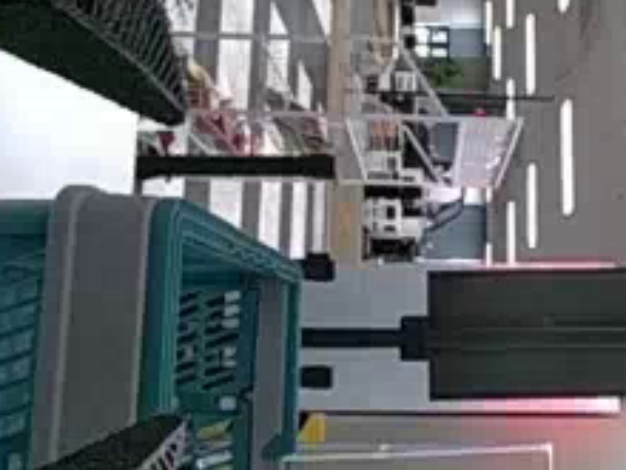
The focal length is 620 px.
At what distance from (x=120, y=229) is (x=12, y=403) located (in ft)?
0.328

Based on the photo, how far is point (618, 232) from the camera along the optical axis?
4.342m

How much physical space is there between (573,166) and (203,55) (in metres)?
3.687

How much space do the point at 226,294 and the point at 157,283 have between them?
302 mm

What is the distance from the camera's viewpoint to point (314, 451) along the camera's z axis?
2041 millimetres

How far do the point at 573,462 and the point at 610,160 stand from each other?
3.312 meters

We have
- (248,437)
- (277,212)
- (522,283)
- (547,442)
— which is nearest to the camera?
(248,437)

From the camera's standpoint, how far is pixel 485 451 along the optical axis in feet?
6.261

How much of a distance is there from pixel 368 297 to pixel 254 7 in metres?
2.479

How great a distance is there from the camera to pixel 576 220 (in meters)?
5.307

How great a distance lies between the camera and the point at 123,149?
0.738m

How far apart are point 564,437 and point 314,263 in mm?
1112

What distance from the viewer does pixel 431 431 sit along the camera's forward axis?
2.149m

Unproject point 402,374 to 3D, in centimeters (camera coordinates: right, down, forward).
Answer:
(33.2, 51.3, 222.6)

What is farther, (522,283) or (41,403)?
(522,283)

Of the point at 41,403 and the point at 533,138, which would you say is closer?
the point at 41,403

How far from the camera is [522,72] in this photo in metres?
6.100

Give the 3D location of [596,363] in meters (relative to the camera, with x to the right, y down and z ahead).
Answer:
(0.708, 0.321, 1.435)

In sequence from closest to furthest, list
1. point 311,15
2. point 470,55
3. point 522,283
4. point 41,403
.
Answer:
point 41,403 < point 522,283 < point 311,15 < point 470,55

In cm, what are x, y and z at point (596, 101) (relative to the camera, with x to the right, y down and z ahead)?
(247.0, -118.2, 510.4)

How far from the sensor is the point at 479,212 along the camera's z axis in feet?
18.682

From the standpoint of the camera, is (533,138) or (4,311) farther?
(533,138)

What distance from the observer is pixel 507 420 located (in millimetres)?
2105
